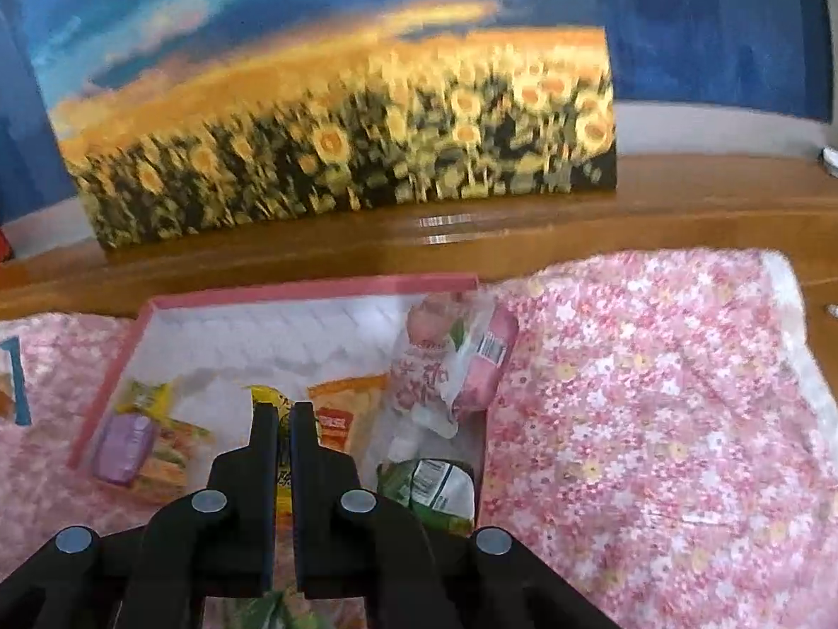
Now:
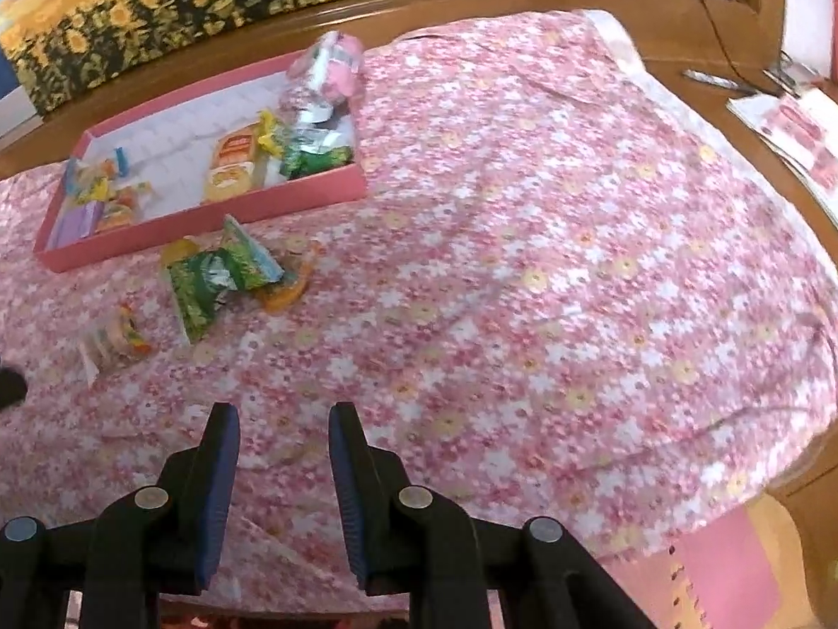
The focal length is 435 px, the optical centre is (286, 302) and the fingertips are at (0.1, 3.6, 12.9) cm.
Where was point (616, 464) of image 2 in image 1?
out of view
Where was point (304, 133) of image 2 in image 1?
[420, 466]
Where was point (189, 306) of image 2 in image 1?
out of view
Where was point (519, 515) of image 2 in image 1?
out of view
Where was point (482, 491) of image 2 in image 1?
out of view
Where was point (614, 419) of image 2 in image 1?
out of view
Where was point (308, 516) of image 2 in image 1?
out of view
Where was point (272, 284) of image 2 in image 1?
out of view
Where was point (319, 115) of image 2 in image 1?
[444, 427]
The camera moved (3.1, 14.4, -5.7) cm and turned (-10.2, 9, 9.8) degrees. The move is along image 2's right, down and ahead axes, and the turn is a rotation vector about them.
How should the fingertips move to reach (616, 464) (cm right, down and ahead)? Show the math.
Match in image 1: out of view, so can't triangulate
Estimated depth ≈ 12.6 cm
Right of the camera ≈ 13.0 cm
Down from the camera ≈ 6.4 cm
Offset = (right, down, depth) - fingertips = (13.0, 6.4, 12.6) - (0.1, 3.6, 12.9) = (12.9, 2.8, -0.3) cm
Would closing now pinch that exact spot? no
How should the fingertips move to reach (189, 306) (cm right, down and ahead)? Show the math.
Match in image 1: out of view, so can't triangulate
Estimated depth ≈ 24.1 cm
Right of the camera = (x - centre x) * depth / focal length = (189 - 286) * 24.1 / 435 = -5.4 cm
Down from the camera = (y - centre y) * depth / focal length = (306 - 302) * 24.1 / 435 = 0.2 cm
Offset = (right, down, depth) - fingertips = (-5.4, 0.2, 24.1) - (0.1, 3.6, 12.9) = (-5.5, -3.4, 11.2) cm
Would closing now pinch that exact spot? no
